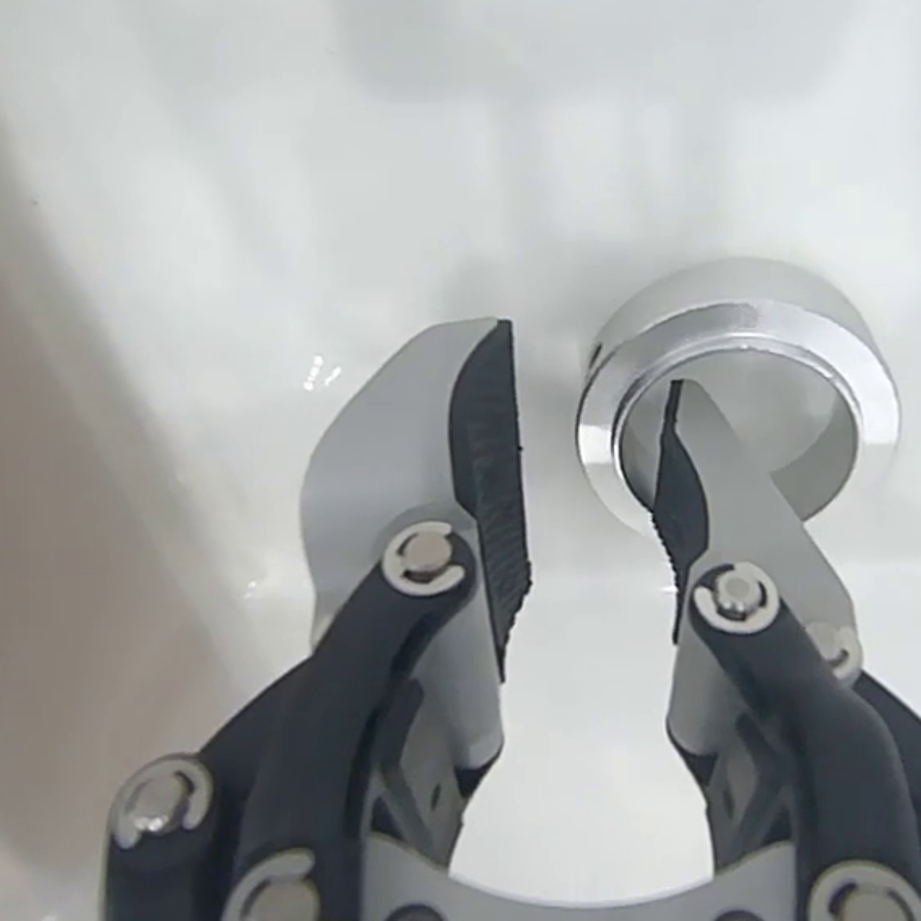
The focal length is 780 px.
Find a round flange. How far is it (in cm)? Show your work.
Position in the image: (770, 337)
Opposite edges: (580, 400), (893, 381)
Apparent size = sqrt((893 - 580)^2 + (400 - 381)^2) = 314 px
Actual size ≈ 4.6 cm
Distance from the camera = focal length * actual size / apparent size = 780 * 4.6 / 314 = 11.4 cm
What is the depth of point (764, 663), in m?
0.081
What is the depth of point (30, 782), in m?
0.115
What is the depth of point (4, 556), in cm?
11.6
